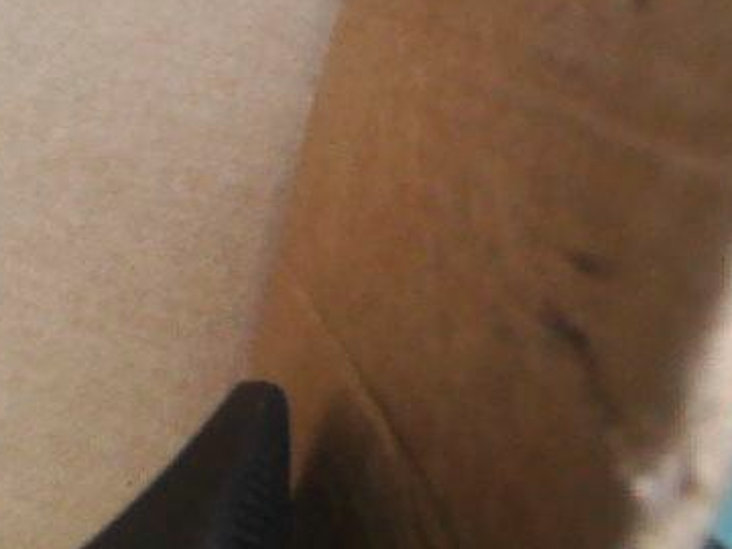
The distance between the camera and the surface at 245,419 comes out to 4.2 inches.
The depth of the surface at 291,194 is 5.8 inches.
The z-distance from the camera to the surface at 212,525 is 3.5 inches.
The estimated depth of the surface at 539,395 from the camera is 3.3 inches.
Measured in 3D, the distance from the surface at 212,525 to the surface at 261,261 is 2.7 inches.
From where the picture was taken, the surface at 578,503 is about 3.0 inches away.
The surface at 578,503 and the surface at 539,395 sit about 0.4 inches from each other.
